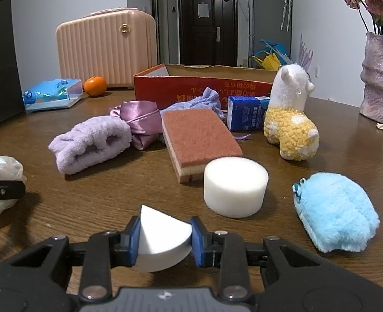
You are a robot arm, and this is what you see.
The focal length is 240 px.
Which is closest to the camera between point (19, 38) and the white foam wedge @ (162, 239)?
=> white foam wedge @ (162, 239)
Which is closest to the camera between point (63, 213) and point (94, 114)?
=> point (63, 213)
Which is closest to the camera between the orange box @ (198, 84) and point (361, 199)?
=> point (361, 199)
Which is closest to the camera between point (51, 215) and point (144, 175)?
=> point (51, 215)
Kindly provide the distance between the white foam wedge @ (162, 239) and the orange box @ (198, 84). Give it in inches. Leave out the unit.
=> 14.2
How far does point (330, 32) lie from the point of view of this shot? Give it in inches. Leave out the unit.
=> 51.5
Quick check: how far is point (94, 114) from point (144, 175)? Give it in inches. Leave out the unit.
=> 10.9
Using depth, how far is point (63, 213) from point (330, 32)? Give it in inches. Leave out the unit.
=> 71.6
